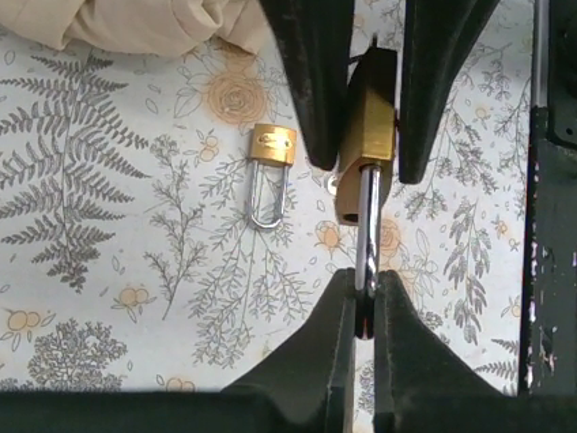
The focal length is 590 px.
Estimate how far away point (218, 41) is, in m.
0.425
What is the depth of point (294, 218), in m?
0.403
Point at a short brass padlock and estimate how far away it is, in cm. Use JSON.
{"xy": [274, 138], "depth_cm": 40.3}
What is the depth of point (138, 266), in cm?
36.3
